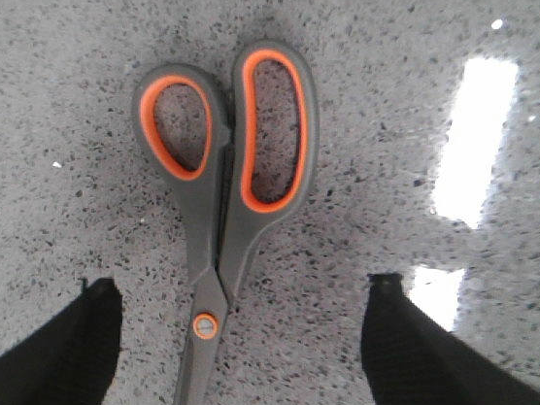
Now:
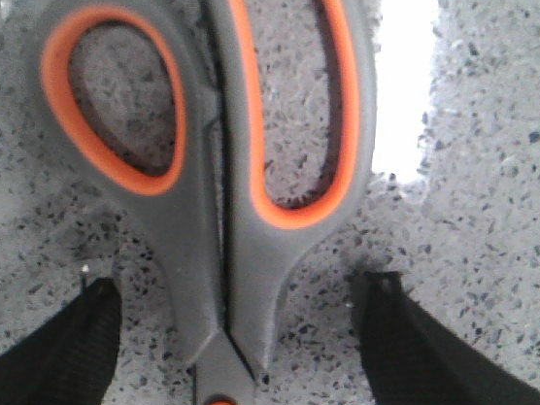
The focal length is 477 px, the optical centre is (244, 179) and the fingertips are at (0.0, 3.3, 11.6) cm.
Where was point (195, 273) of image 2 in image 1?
[203, 230]
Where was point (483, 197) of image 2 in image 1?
[382, 215]
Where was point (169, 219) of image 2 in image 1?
[193, 196]
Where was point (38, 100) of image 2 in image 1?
[134, 119]
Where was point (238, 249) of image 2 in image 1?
[229, 220]
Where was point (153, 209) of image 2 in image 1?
[185, 189]
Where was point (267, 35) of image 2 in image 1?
[265, 101]
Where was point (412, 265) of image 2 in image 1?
[335, 251]
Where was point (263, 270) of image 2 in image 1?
[241, 235]
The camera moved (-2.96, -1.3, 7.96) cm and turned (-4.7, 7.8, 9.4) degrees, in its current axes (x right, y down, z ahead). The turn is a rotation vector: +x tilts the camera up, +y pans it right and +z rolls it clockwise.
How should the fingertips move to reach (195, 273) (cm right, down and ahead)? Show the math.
Same point in image 1: (203, 230)
Lens distortion: small
Without the rotation = (203, 230) rotated by (4.7, -7.8, -9.4) degrees = (143, 203)
Shift in y = 203 − 273 = -70 px
Pixels from centre = 203 − 179 = 24 px
Depth = (focal length × move down − pixels from centre × move ahead) ÷ shift = (477 × (-1.3) − 24 × 7.96) ÷ (-70) = (-620.1 − 191.04) ÷ (-70) = -811.14 ÷ (-70) = 11.6 cm
Right of the camera = (x − centre x) × depth ÷ focal length = (195 − 244) × 11.6 ÷ 477 = -1.2 cm
Down from the camera = (y − centre y) × depth ÷ focal length = (273 − 179) × 11.6 ÷ 477 = 2.3 cm
From the fingertips = (right, down, depth) − fingertips = (-1.2, 2.3, 11.6) − (0.0, 3.3, 11.6) = (-1.2, -1.0, 0.0) cm
Between the fingers? yes
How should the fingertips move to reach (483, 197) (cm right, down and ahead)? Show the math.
Same point in image 1: (382, 215)
Lens distortion: small
Without the rotation = (382, 215) rotated by (4.7, -7.8, -9.4) degrees = (315, 158)
Shift in x = 315 − 483 = -168 px
Pixels from centre = 315 − 244 = 71 px
Depth = (focal length × move right − pixels from centre × move ahead) ÷ shift = (477 × (-2.96) − 71 × 7.96) ÷ (-168) = (-1411.92 − 565.16) ÷ (-168) = -1977.08 ÷ (-168) = 11.8 cm
Right of the camera = (x − centre x) × depth ÷ focal length = (483 − 244) × 11.8 ÷ 477 = 5.9 cm
Down from the camera = (y − centre y) × depth ÷ focal length = (197 − 179) × 11.8 ÷ 477 = 0.4 cm
From the fingertips = (right, down, depth) − fingertips = (5.9, 0.4, 11.8) − (0.0, 3.3, 11.6) = (5.9, -2.9, 0.2) cm
Between the fingers? no
